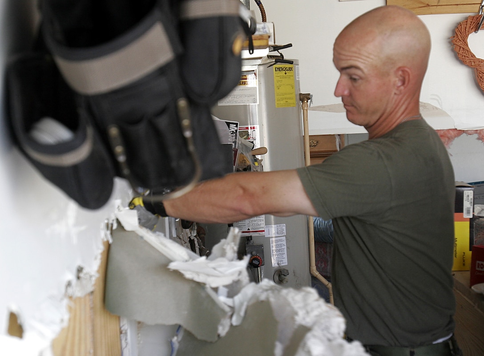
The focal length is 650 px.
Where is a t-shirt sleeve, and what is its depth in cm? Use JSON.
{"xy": [348, 182], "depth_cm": 162.7}
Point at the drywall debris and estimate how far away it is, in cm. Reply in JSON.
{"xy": [159, 289], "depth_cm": 145.1}
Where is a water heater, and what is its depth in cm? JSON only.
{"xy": [284, 151], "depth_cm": 294.7}
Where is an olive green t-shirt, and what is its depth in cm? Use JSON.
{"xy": [390, 234], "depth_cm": 174.0}
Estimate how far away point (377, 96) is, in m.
1.88
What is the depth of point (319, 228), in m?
3.61
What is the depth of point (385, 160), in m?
1.64
